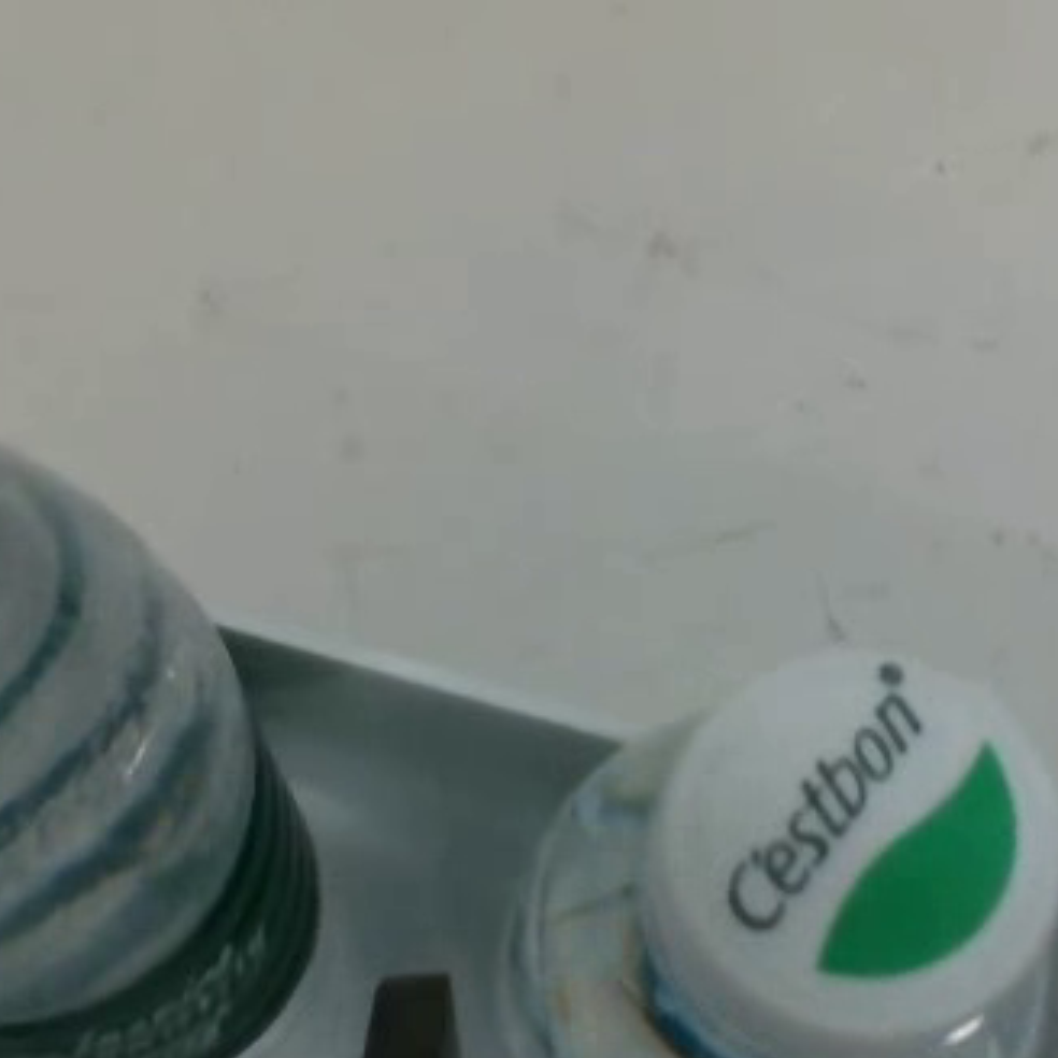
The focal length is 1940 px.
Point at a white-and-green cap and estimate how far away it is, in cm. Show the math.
Pixel: (853, 872)
Endpoints: (681, 996), (1014, 725)
Size in pixels = sqrt((1014 - 681)^2 + (996 - 725)^2) = 429 px
Actual size ≈ 3.3 cm
Depth = focal length * actual size / size in pixels = 1940 * 3.3 / 429 = 14.9 cm
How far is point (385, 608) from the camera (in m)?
0.353
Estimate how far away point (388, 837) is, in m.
0.333
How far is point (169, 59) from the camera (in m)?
0.387
